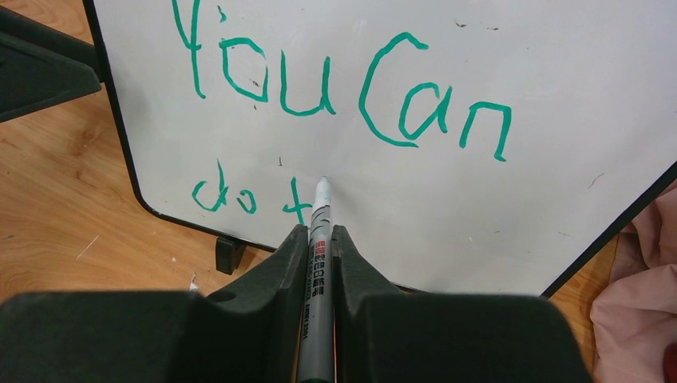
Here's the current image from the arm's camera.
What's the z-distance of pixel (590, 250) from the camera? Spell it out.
Nineteen centimetres
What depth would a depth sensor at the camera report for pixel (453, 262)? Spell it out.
Twenty-two centimetres
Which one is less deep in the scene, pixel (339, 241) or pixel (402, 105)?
Pixel (339, 241)
